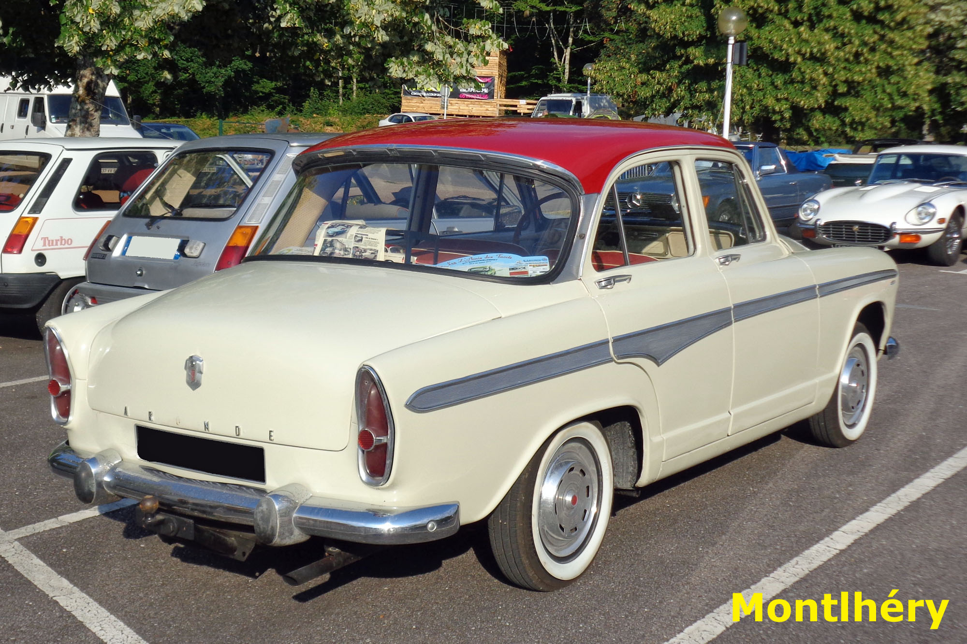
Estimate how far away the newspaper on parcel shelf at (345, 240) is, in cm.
423.8
